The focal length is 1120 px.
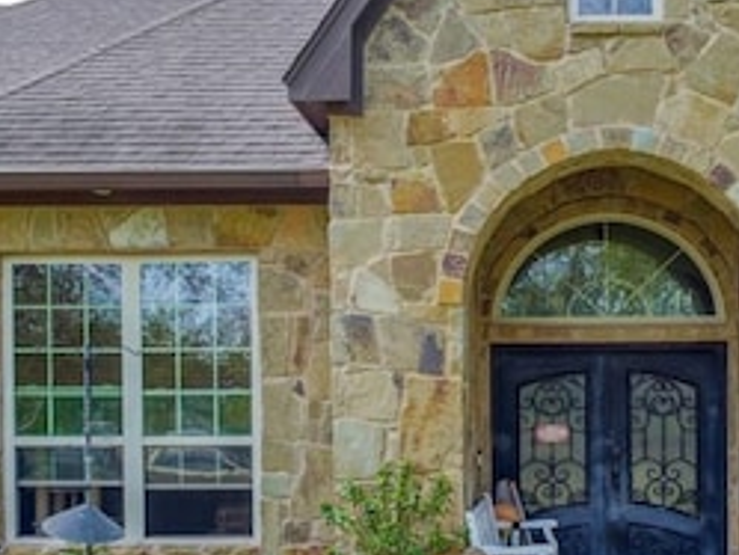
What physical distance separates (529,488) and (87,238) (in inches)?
159

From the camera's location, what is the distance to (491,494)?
9.29 meters

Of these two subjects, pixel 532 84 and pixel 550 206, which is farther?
pixel 550 206

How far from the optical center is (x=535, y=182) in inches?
303

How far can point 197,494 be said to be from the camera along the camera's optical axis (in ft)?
28.8

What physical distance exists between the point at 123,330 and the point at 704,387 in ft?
15.2

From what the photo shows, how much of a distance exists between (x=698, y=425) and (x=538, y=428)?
4.42 ft

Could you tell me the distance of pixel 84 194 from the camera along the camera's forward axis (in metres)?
8.49

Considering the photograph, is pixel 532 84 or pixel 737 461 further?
pixel 737 461

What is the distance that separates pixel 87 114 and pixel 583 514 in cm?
511

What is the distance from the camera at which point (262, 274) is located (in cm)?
858

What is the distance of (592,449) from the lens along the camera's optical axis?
930 cm

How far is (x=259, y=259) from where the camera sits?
8.58 m

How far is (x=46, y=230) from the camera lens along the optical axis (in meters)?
8.80

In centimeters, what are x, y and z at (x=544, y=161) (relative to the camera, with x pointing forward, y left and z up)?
(758, -120, 79)

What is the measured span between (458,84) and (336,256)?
4.75 feet

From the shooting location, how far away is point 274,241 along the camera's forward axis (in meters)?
8.56

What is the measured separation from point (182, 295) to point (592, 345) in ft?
10.8

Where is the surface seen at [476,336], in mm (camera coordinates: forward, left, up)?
(9081, -876, -477)

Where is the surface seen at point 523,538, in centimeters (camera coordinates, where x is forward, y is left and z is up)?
(907, -126, -210)

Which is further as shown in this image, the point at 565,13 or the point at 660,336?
the point at 660,336
